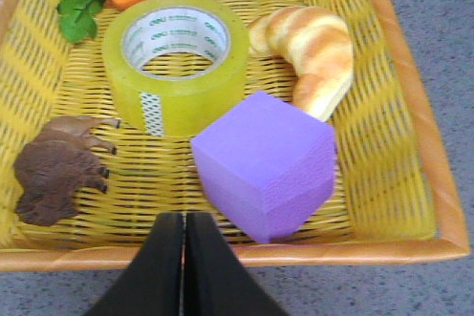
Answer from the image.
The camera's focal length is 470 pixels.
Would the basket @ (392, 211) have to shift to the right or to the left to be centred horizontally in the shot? left
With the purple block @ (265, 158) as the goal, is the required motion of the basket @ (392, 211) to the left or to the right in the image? left
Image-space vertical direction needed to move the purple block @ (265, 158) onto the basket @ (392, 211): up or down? down
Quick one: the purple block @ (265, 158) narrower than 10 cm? yep
